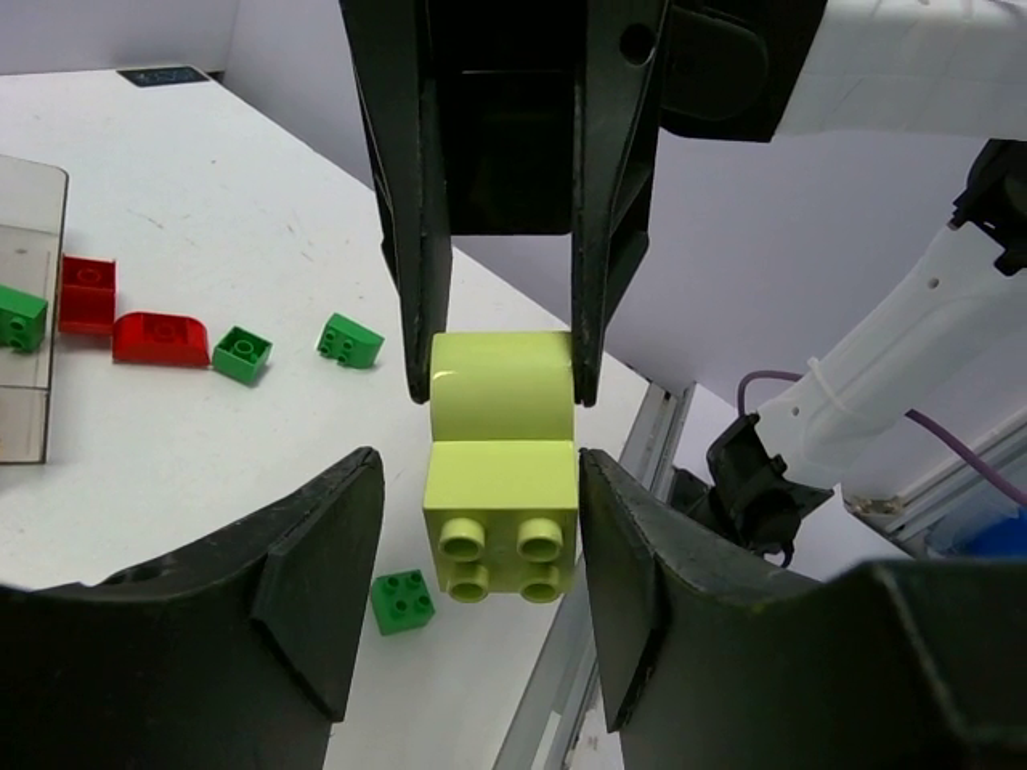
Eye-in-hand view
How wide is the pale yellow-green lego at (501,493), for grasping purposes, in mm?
30mm

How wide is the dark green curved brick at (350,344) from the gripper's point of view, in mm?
49mm

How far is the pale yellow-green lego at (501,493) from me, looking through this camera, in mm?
122mm

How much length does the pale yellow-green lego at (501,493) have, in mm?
56mm

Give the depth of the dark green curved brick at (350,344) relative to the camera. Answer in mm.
526mm

